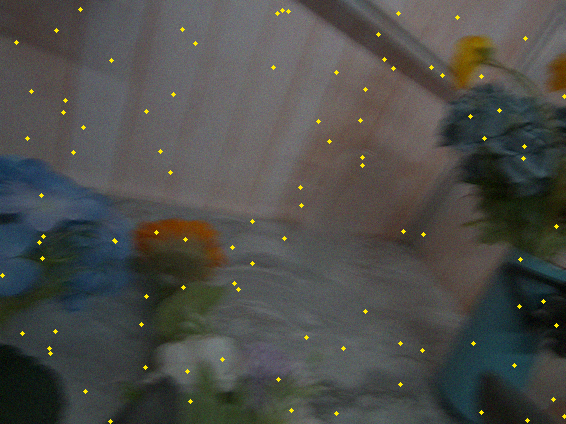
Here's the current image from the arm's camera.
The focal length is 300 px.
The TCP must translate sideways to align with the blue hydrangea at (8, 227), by 0.192 metres to the left.
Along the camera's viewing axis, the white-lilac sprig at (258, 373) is 0.232 metres out.
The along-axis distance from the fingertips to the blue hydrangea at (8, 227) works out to 0.104 metres.
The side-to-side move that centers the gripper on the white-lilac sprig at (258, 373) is 0.049 metres to the left.
